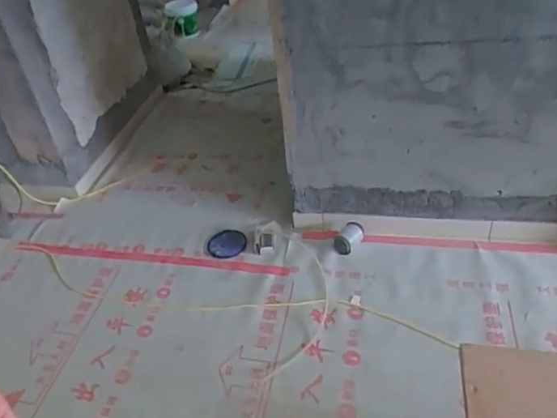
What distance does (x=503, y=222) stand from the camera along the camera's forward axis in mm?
1834

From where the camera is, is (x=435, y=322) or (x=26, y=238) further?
(x=26, y=238)

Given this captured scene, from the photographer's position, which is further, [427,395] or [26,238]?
[26,238]

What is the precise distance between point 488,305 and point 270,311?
2.282 feet

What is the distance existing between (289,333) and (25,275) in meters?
1.00

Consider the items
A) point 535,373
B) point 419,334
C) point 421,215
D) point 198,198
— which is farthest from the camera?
point 198,198

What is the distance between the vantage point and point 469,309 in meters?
1.61

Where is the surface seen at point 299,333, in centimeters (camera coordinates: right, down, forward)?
(6.5, 39.9, 159.2)

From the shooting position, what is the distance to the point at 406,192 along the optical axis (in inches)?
72.79

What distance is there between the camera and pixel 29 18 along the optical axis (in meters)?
1.69

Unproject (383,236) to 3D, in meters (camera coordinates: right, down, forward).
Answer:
(0.396, 0.106, 1.904)

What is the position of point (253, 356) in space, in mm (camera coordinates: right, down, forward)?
(-78, 465, 1552)

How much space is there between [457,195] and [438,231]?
0.16 meters

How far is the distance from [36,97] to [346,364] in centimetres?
145.3

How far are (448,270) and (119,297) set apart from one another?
1.15 meters

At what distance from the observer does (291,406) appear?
1.36 m

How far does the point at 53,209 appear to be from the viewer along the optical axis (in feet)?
6.82

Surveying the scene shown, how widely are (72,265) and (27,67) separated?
74.3 cm

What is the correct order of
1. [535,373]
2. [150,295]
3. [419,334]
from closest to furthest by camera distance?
[535,373]
[419,334]
[150,295]

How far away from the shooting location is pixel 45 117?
1861 millimetres

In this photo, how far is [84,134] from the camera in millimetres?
2034

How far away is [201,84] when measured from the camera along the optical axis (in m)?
2.76

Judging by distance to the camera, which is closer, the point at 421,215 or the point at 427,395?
the point at 427,395
